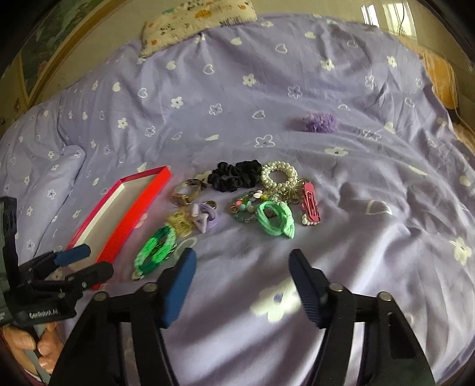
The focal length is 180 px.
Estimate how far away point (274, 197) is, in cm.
23.9
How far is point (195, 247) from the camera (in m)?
0.218
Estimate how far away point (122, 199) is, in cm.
39.4
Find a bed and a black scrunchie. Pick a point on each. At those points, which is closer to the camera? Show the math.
Bed: at (208, 98), depth ~ 50.7 cm
Black scrunchie: at (234, 175), depth ~ 28.1 cm
Comparison: 28.1 < 50.7
Closer: black scrunchie
